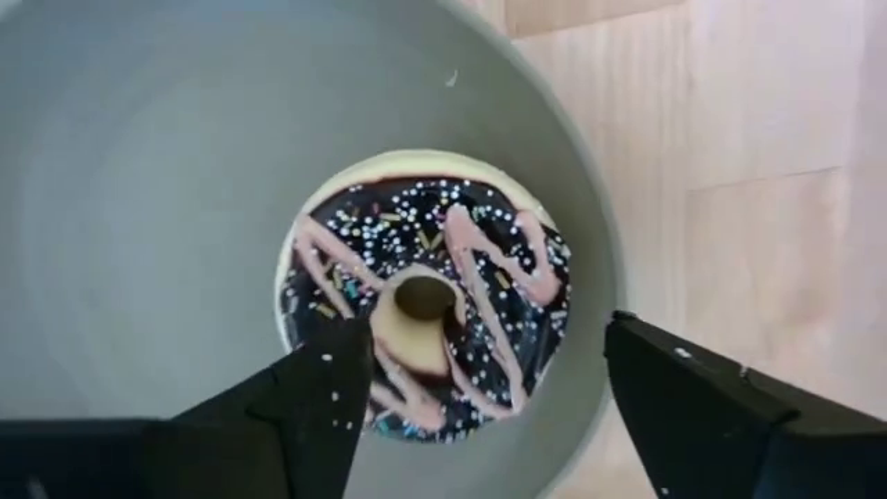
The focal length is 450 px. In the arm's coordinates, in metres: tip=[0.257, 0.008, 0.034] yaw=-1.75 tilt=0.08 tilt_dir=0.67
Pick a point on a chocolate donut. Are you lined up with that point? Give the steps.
Chocolate donut: at (426, 250)
Spot straight below the gripper: (488, 325)
Offset right in the picture ≈ -0.015 m
Offset up in the picture ≈ 0.019 m
Picture right, in the arm's axes = (cos(yaw), sin(yaw)) = (cos(-1.75), sin(-1.75)) = (-0.178, -0.984)
Picture up, in the arm's axes = (-sin(yaw), cos(yaw)) = (0.984, -0.178)
Move = offset right × picture right + offset up × picture up = -0.015 × (-0.178, -0.984) + 0.019 × (0.984, -0.178) = (0.021, 0.011) m
Target = tip + move = (0.257, 0.008) + (0.021, 0.011) = (0.278, 0.019) m
Distance to move = √(0.021² + 0.011²) = 0.024 m
Lined up (within 0.02 m)? 0.024 ≥ 0.02, so no
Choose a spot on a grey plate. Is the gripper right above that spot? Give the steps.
Grey plate: at (189, 106)
Spot straight below the gripper: (488, 325)
Offset right in the picture ≈ -0.084 m
Offset up in the picture ≈ 0.051 m
Picture right, in the arm's axes = (cos(yaw), sin(yaw)) = (cos(-1.75), sin(-1.75)) = (-0.178, -0.984)
Picture up, in the arm's axes = (-sin(yaw), cos(yaw)) = (0.984, -0.178)
Move = offset right × picture right + offset up × picture up = -0.084 × (-0.178, -0.984) + 0.051 × (0.984, -0.178) = (0.065, 0.074) m
Target = tip + move = (0.257, 0.008) + (0.065, 0.074) = (0.322, 0.082) m
Distance to move = √(0.065² + 0.074²) = 0.098 m
Lined up (within 0.02 m)? 0.098 ≥ 0.02, so no
